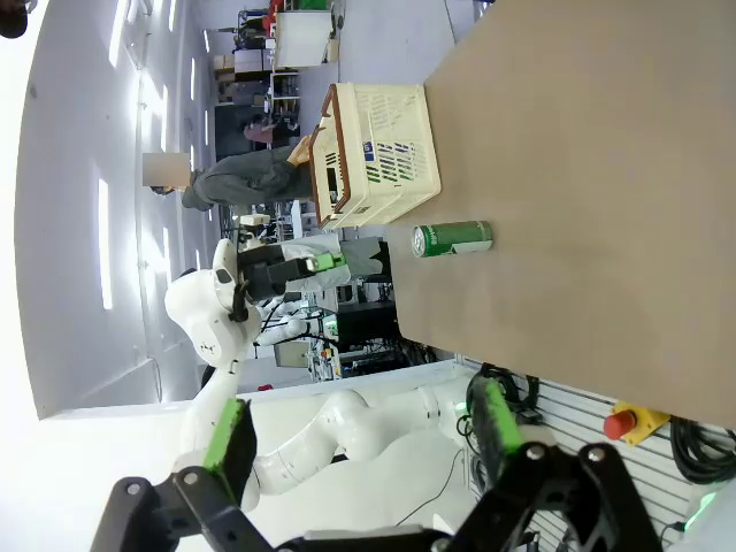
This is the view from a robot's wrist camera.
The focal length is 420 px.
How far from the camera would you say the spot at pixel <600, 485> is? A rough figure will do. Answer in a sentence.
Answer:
The spot at pixel <600, 485> has a depth from the camera of 8 cm.
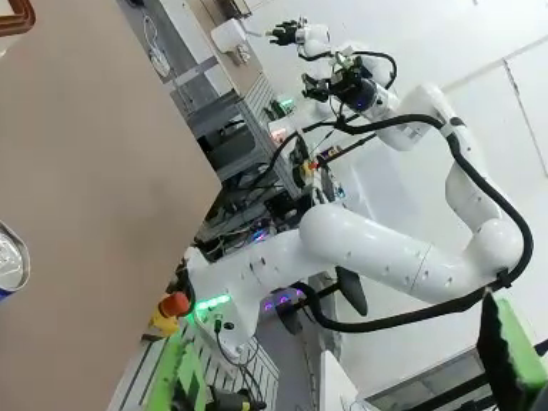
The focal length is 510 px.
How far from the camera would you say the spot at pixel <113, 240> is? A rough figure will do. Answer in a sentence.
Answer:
The spot at pixel <113, 240> has a depth from the camera of 71 cm.
